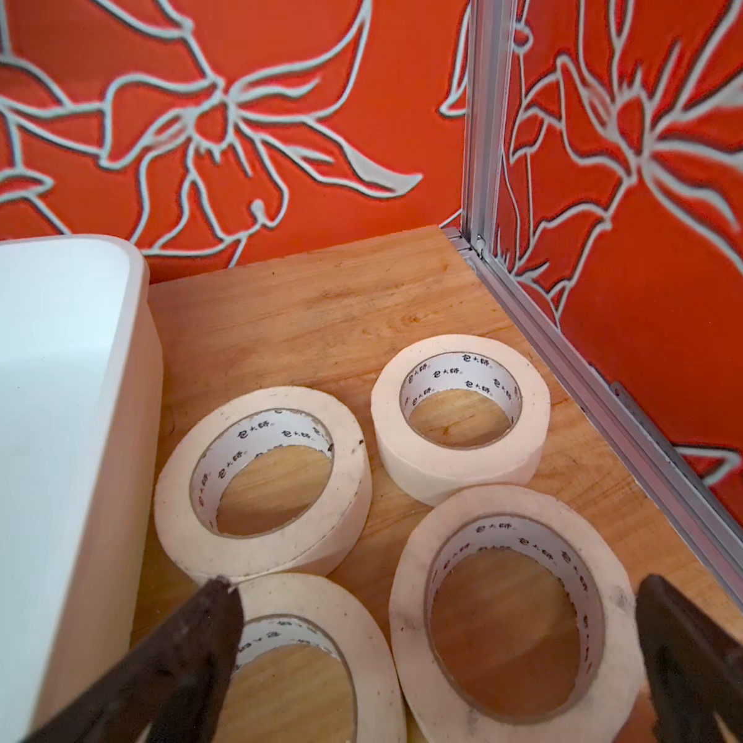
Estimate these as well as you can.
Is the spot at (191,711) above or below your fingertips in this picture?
Below

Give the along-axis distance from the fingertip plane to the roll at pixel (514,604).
~84 millimetres

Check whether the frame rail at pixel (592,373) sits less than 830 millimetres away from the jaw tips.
Yes

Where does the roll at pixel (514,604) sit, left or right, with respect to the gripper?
Right

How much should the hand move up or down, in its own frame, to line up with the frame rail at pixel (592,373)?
Down by 94 millimetres

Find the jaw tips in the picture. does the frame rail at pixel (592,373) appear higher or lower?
Higher

